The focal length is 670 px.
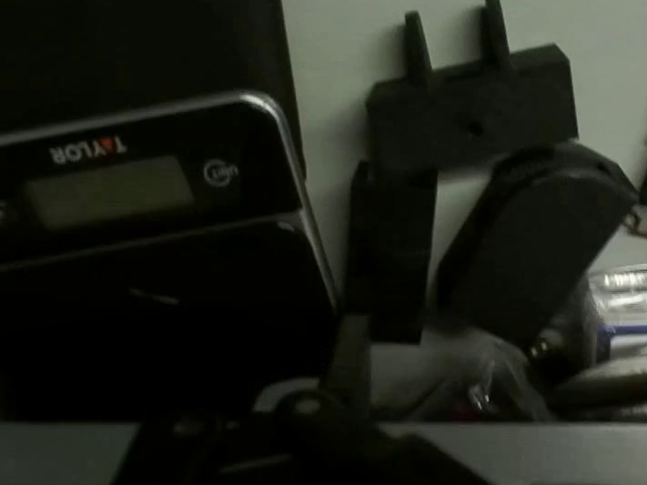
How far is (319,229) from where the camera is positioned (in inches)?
12.05

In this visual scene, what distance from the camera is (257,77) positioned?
10.31 inches

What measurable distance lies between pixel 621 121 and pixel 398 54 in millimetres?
98

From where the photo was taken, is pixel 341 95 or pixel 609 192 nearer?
pixel 609 192

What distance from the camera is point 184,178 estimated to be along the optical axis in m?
0.270

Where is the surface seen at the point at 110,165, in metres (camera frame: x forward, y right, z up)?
(0.268, -0.079, 0.029)

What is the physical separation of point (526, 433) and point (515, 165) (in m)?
0.103

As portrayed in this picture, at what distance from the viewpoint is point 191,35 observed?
25.6cm

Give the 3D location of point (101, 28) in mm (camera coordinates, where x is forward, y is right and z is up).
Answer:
(258, -79, 78)

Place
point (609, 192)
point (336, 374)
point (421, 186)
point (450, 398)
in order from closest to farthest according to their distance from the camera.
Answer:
point (336, 374)
point (609, 192)
point (421, 186)
point (450, 398)

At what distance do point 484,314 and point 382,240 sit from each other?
0.052m

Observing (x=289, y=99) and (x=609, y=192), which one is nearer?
(x=609, y=192)

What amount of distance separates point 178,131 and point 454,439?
0.154m

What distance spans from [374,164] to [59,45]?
0.123 metres

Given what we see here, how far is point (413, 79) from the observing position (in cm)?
25.7

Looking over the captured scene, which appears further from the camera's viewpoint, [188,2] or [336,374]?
[188,2]

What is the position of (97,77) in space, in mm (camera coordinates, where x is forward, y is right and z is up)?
(266, -83, 62)

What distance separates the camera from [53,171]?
0.272 metres

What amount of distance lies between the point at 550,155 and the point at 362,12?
0.304ft

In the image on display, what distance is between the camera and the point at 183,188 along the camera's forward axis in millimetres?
272

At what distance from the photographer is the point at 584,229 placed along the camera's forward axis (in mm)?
244

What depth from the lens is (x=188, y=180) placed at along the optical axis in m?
0.270

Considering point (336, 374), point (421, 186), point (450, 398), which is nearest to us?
point (336, 374)
